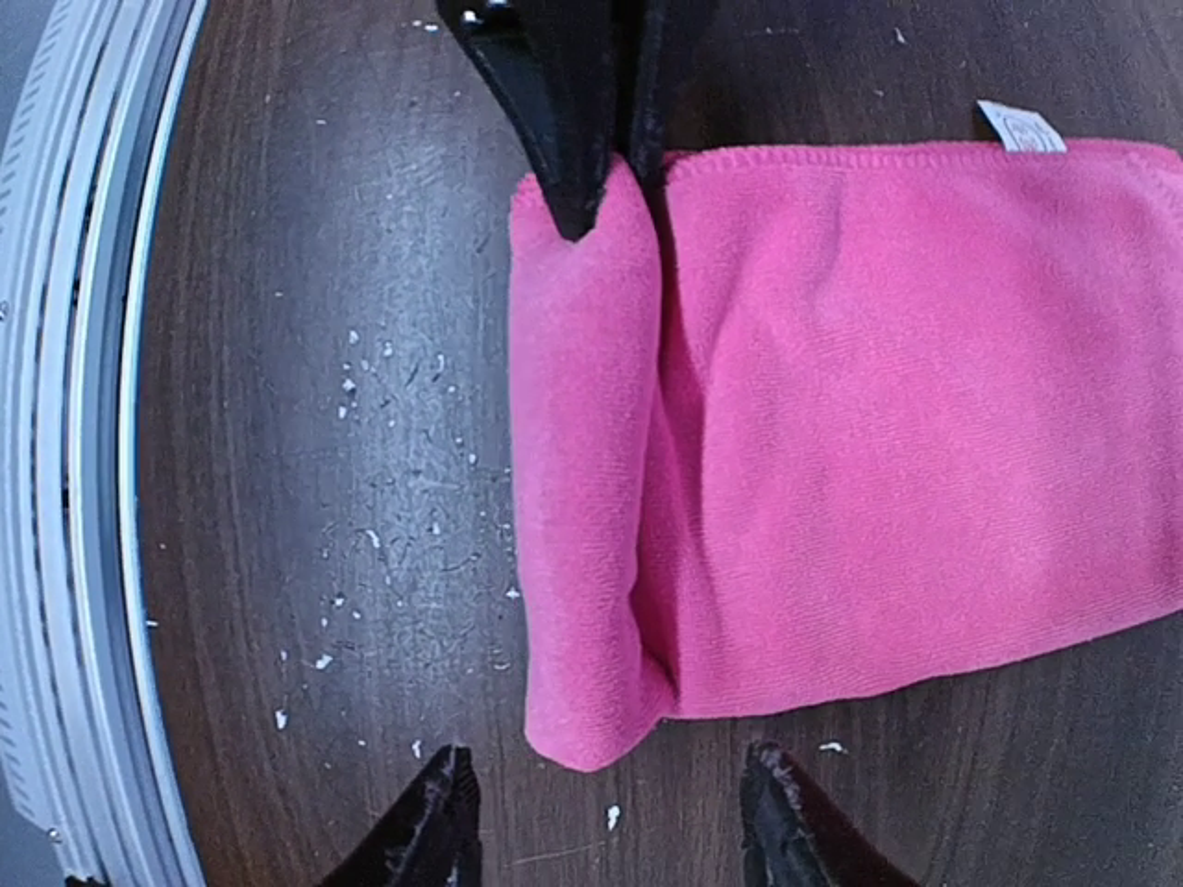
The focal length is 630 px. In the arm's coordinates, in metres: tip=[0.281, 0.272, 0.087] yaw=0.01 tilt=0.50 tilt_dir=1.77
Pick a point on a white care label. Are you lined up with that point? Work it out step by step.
White care label: pixel (1024, 133)
Going straight down, the gripper lands at: (627, 700)
Error right in the image ~ 0.127 m
Error up in the image ~ 0.151 m
Image right, in the arm's axes = (cos(yaw), sin(yaw)) = (cos(0.01), sin(0.01)) = (1.000, 0.010)
Image up, in the arm's axes = (-sin(yaw), cos(yaw)) = (-0.010, 1.000)
Move = error right * image right + error up * image up = 0.127 * (1.000, 0.010) + 0.151 * (-0.010, 1.000) = (0.125, 0.152) m
New position = tip + move = (0.281, 0.272) + (0.125, 0.152) = (0.406, 0.424) m
Distance to move = sqrt(0.125**2 + 0.152**2) = 0.197 m
Lined up (within 0.02 m)? 0.197 >= 0.02, so no
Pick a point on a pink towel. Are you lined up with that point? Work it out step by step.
Pink towel: pixel (847, 424)
Going straight down, the gripper lands at: (627, 700)
Error right in the image ~ 0.055 m
Error up in the image ~ 0.061 m
Image right, in the arm's axes = (cos(yaw), sin(yaw)) = (cos(0.01), sin(0.01)) = (1.000, 0.010)
Image up, in the arm's axes = (-sin(yaw), cos(yaw)) = (-0.010, 1.000)
Move = error right * image right + error up * image up = 0.055 * (1.000, 0.010) + 0.061 * (-0.010, 1.000) = (0.054, 0.062) m
New position = tip + move = (0.281, 0.272) + (0.054, 0.062) = (0.335, 0.334) m
Distance to move = sqrt(0.054**2 + 0.062**2) = 0.082 m
Lined up (within 0.02 m)? 0.082 >= 0.02, so no
